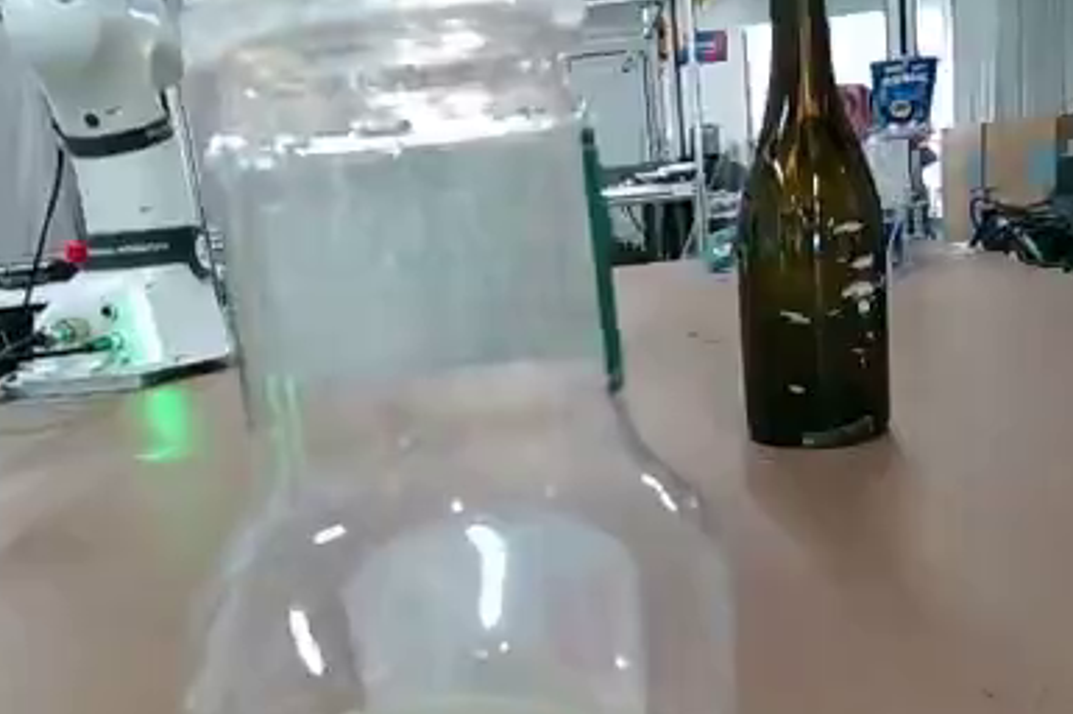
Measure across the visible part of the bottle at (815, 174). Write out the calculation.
Physical size ≈ 6.6 cm
Edges: (750, 177), (869, 173)
Size in pixels = sqrt((869 - 750)^2 + (177 - 173)^2) = 119 px
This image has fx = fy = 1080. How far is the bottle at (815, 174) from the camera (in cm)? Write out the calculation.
Distance = focal length * physical size / size in pixels = 1080 * 6.6 / 119 = 59.9 cm
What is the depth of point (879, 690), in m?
0.345
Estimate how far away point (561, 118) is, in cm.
10.6
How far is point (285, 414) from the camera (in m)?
0.106
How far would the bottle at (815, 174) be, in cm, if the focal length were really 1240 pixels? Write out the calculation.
Distance = focal length * physical size / size in pixels = 1240 * 6.6 / 119 = 68.8 cm
